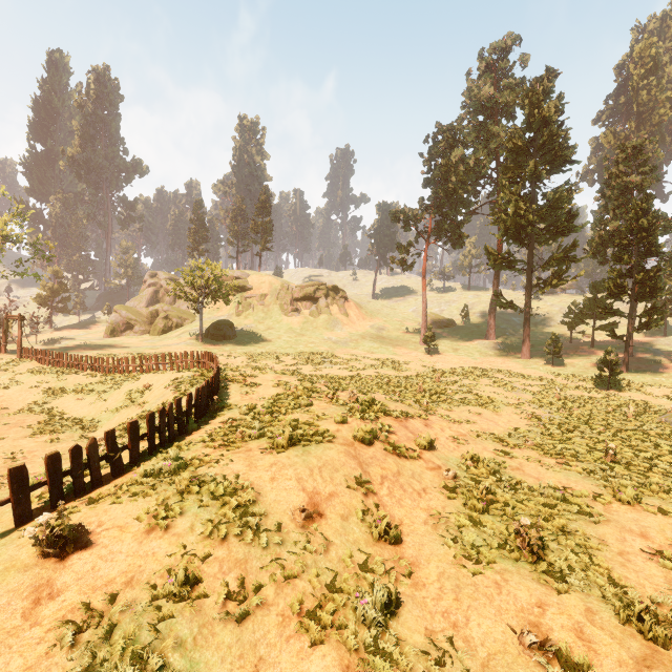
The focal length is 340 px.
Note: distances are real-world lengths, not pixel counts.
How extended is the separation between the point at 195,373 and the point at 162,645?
53.0ft

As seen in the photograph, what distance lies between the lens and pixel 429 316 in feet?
198

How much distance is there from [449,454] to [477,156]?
44177mm

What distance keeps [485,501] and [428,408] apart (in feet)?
26.9

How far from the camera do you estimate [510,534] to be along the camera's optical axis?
299 inches

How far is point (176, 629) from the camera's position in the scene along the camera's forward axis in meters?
4.78

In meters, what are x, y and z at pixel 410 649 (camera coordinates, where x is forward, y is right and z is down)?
(4.83, 1.06, 4.51)

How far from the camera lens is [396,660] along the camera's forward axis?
4.63 m

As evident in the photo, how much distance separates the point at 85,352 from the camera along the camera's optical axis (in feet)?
114

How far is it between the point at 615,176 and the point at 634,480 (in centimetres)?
4129

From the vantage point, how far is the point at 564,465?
11.8 m

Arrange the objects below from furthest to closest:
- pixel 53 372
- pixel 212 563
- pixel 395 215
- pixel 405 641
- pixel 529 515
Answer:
1. pixel 395 215
2. pixel 53 372
3. pixel 529 515
4. pixel 212 563
5. pixel 405 641

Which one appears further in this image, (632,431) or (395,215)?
(395,215)

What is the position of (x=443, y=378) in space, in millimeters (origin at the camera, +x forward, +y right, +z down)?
(29109, 9324, 3684)

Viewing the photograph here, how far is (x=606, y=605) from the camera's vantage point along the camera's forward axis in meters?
5.80

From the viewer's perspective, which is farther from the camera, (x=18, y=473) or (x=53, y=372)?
(x=53, y=372)

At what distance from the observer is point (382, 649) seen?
15.7ft

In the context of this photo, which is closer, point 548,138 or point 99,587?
point 99,587

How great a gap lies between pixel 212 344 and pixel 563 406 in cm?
3581

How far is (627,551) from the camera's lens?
287 inches

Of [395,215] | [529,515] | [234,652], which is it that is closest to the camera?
[234,652]

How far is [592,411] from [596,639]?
64.3 feet

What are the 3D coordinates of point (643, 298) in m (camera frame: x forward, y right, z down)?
(30.89, 28.24, -3.43)
